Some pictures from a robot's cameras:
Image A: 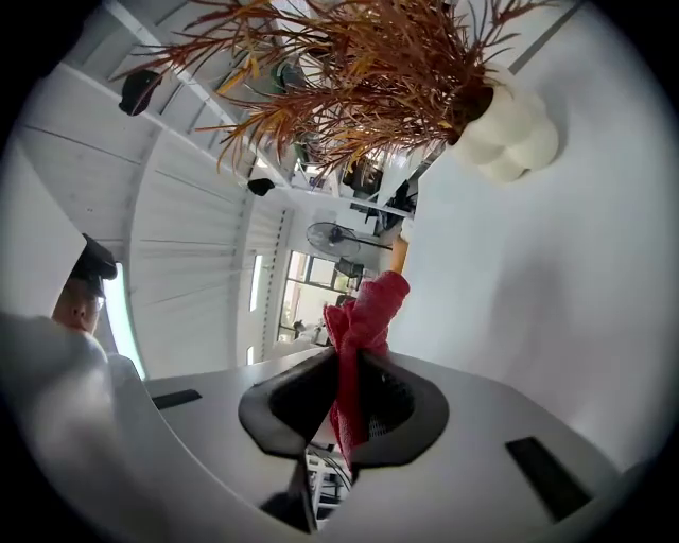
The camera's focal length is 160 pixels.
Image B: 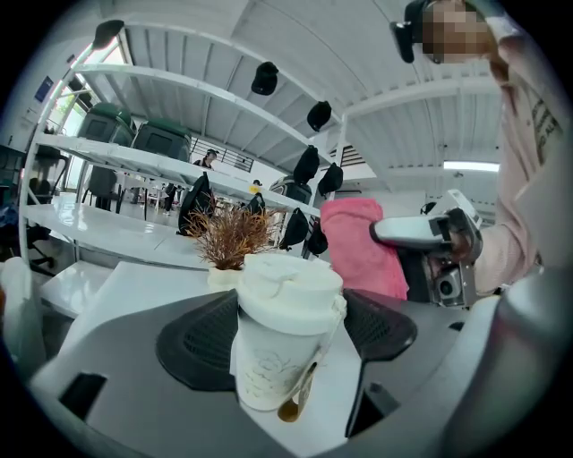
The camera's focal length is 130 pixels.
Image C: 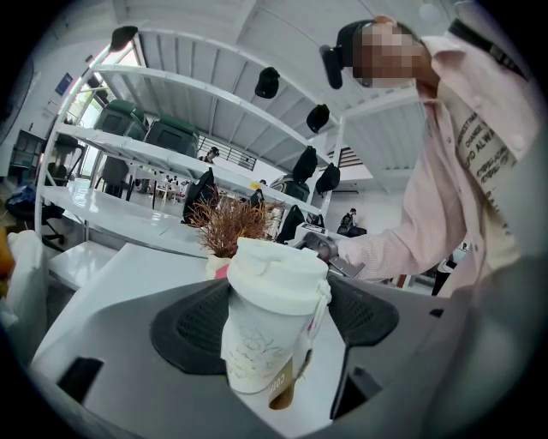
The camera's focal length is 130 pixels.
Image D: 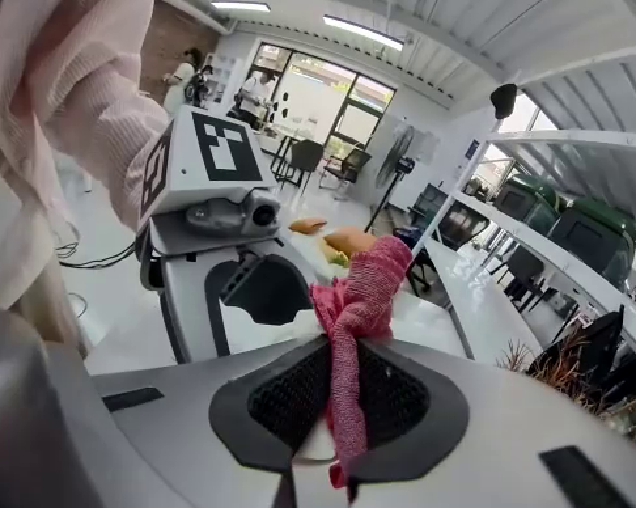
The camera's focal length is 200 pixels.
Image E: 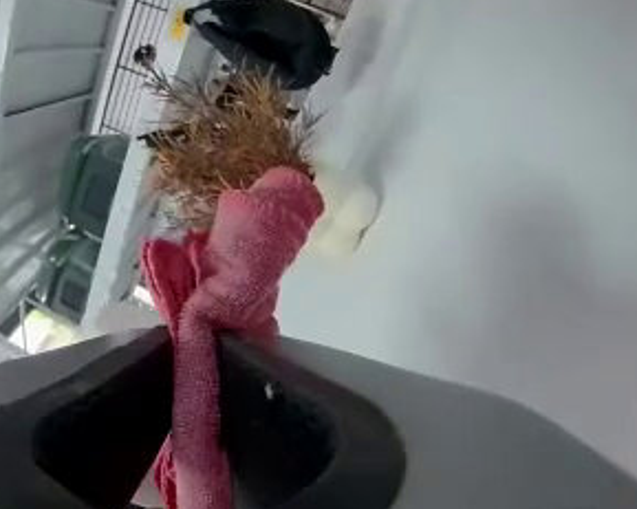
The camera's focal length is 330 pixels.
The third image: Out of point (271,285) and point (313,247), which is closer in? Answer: point (271,285)
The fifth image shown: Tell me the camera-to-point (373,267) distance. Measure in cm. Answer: 34.9 centimeters
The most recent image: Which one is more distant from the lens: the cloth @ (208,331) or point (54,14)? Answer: point (54,14)
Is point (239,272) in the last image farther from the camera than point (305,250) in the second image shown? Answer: no
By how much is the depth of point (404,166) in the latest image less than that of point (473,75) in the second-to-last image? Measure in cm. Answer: 126.8 centimeters
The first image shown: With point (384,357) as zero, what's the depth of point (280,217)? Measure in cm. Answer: 394.6 centimeters
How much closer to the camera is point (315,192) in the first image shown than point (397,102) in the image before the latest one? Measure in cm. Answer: 181.7 centimeters
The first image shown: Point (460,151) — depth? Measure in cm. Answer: 10.4 centimeters
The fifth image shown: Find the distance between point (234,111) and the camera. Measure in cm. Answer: 27.3 centimeters
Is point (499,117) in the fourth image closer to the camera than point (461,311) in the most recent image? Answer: no
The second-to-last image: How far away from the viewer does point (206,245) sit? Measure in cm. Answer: 11.1 centimeters
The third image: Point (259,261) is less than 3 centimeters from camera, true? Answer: no
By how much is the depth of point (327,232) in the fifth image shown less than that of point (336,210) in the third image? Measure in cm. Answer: 434.2 centimeters
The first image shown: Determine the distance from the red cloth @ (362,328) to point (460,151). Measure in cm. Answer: 17.0 centimeters
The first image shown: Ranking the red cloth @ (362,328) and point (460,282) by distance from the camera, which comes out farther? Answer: point (460,282)
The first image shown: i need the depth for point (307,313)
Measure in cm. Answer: 491.7 centimeters
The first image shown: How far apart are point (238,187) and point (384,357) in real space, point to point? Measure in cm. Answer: 315.0 centimeters
